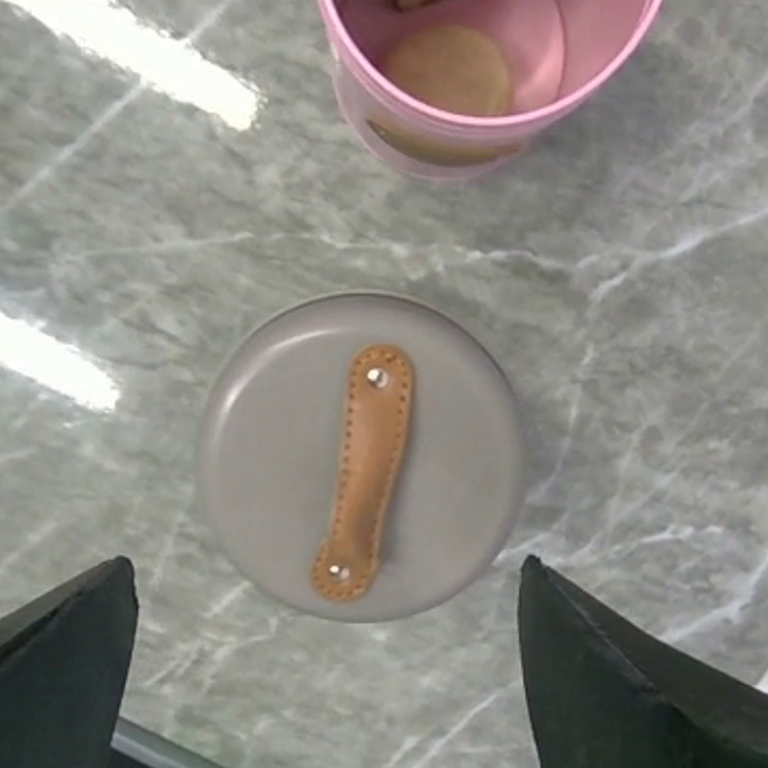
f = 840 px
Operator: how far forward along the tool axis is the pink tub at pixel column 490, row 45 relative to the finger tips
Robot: 30.7 cm
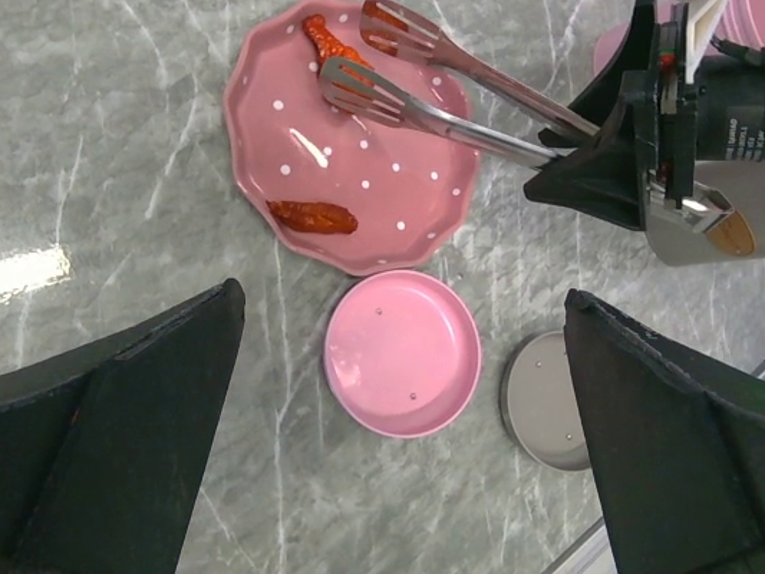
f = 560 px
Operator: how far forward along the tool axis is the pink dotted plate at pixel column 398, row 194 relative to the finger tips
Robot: 20.7 cm
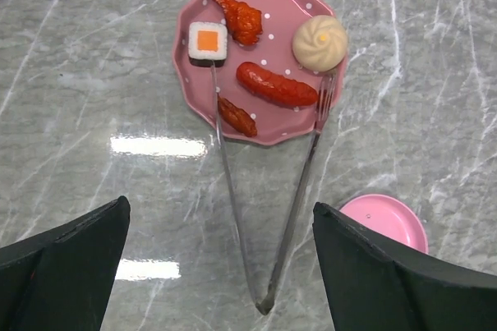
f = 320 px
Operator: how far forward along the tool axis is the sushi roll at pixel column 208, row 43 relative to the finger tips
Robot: 23.4 cm
